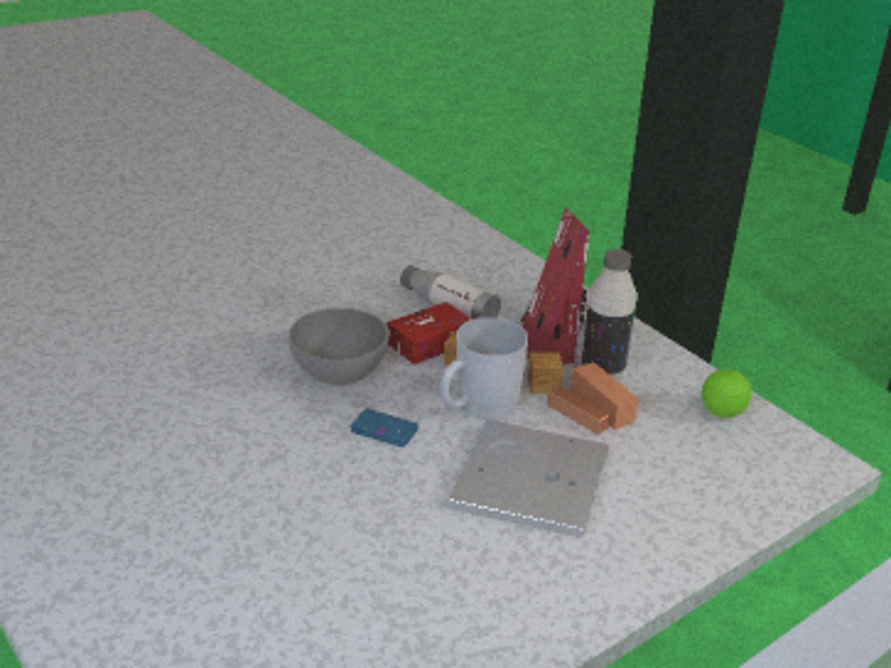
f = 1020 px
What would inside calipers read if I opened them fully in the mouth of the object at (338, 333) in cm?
~10.8 centimetres
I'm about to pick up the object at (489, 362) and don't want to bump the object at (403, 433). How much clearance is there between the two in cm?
~3.5 centimetres
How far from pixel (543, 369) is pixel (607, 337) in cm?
~8.3 centimetres
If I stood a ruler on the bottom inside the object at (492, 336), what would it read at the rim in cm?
~8.2 centimetres
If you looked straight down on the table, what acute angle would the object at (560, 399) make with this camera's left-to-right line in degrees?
~46 degrees
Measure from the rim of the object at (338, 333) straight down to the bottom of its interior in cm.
~5.0 centimetres
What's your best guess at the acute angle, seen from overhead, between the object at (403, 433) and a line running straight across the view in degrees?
~25 degrees
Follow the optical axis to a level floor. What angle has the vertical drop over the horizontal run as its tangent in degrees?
~32 degrees
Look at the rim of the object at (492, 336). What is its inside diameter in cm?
~7.6 centimetres
